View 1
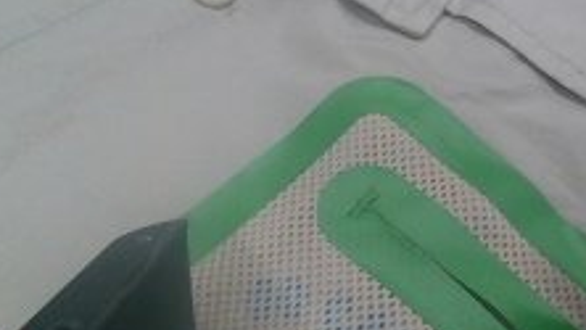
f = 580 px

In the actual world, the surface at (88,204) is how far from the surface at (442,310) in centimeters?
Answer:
7.1 cm
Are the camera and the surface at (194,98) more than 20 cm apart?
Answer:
nope
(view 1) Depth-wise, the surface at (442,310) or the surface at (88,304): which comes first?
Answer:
the surface at (88,304)
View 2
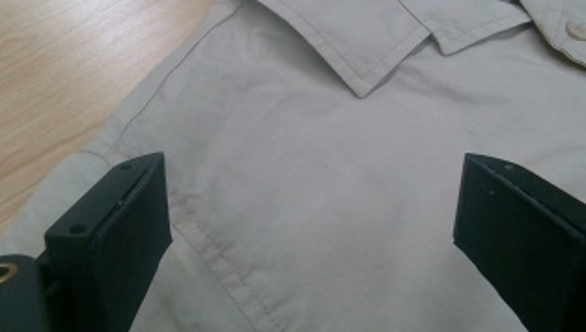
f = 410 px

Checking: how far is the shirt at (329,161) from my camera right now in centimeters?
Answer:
14.3 cm
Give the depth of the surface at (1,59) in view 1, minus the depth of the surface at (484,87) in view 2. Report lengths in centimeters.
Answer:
-2.5 cm
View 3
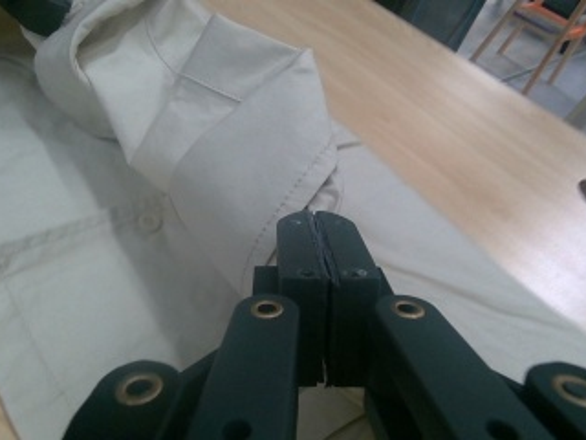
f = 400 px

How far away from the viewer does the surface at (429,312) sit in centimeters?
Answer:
7.2 cm
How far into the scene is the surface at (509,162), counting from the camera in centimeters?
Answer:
31.3 cm
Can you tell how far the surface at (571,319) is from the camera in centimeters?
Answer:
22.0 cm
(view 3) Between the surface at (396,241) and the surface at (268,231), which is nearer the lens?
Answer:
the surface at (268,231)
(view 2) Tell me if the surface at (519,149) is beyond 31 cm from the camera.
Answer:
nope
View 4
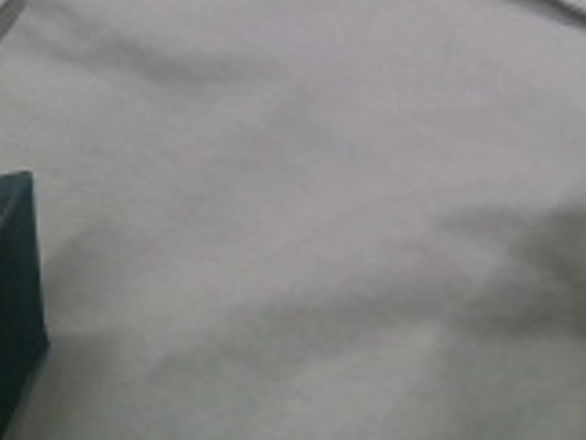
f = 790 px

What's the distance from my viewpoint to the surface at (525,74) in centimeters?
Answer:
11.5 cm
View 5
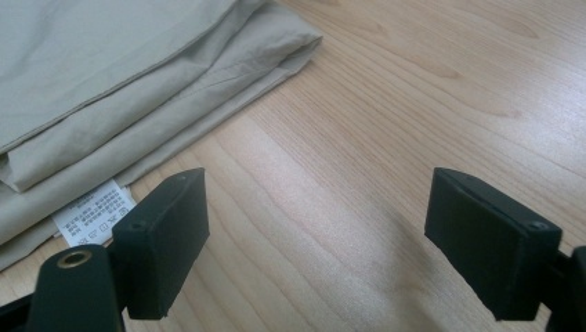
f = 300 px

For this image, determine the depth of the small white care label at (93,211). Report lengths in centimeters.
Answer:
11.6 cm
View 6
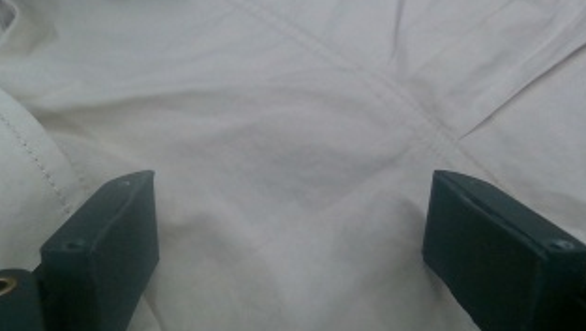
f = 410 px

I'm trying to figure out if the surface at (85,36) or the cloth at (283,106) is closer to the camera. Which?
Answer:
the cloth at (283,106)
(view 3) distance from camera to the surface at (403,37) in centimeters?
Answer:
42.6 cm
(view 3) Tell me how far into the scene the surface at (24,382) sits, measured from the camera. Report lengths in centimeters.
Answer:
12.9 cm
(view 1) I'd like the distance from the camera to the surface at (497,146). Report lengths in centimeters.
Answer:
11.4 cm
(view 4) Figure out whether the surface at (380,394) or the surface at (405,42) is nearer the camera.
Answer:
the surface at (380,394)
